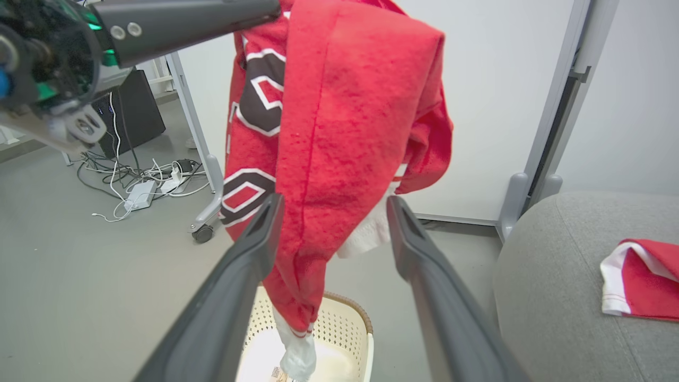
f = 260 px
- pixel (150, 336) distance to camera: 24 inches
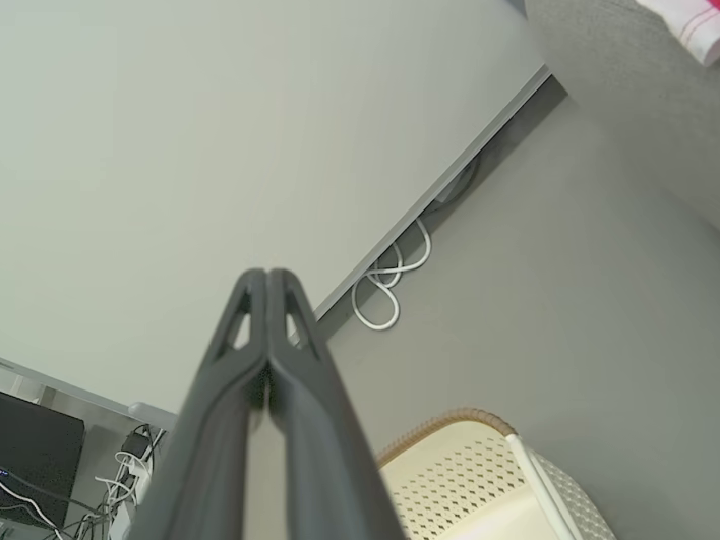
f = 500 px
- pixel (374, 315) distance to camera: 35 inches
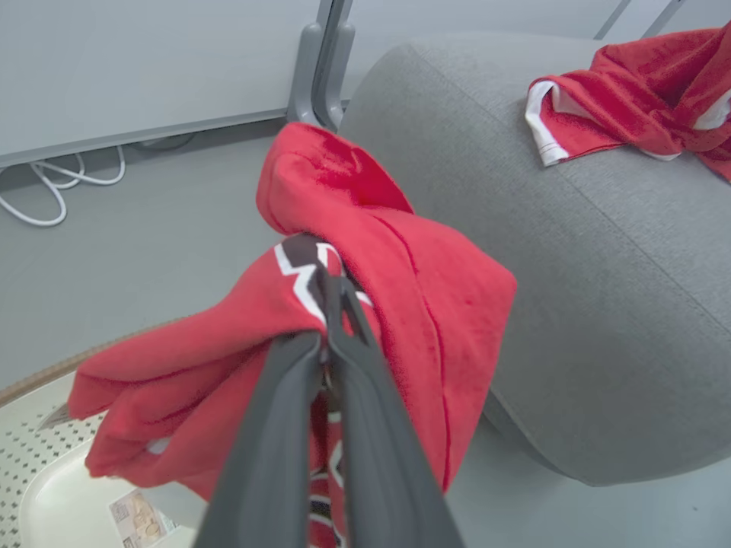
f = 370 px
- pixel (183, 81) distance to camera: 22 inches
